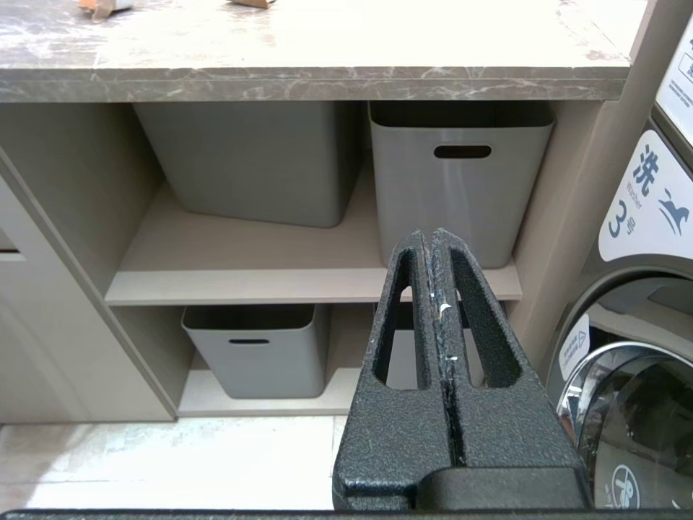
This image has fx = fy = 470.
Depth of the spot at pixel <657, 303> from the viewer? No need to be exact. Answer: 426 millimetres
Along the optical axis, what's the offset from the spot at pixel <384, 74> to the grey tubs @ <460, 173>? No need to be exact. Answer: 196 millimetres
Tell me how far into the scene the spot at pixel <126, 167> sits, measured from the camera. No need to be exact. Answer: 915 millimetres
Need depth of the spot at pixel <22, 354> from the camera. No need to be exact. Answer: 943 millimetres
